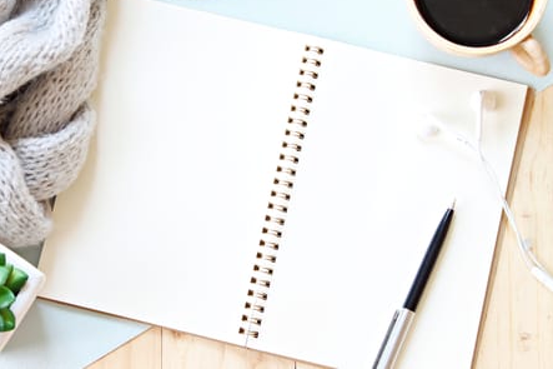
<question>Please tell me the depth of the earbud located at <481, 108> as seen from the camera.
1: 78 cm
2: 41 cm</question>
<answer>1</answer>
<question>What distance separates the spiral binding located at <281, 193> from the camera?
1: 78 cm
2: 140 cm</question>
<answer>1</answer>
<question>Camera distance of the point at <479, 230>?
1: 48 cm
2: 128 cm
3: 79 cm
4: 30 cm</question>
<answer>3</answer>
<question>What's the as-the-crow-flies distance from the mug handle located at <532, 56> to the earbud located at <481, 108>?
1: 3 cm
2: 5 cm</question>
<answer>2</answer>
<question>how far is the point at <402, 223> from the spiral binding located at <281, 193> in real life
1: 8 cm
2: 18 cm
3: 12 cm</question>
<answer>1</answer>
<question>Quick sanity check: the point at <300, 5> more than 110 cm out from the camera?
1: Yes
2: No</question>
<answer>2</answer>
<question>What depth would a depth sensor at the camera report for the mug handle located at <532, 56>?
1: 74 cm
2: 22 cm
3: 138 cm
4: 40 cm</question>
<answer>1</answer>
